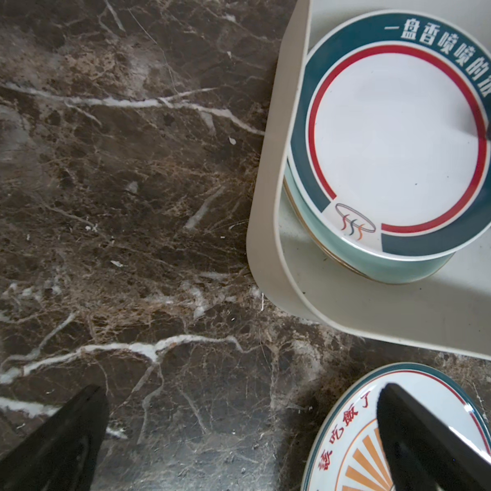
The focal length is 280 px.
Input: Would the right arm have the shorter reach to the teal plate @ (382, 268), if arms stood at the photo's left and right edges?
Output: Yes
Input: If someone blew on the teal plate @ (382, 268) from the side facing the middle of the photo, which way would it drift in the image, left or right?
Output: Right
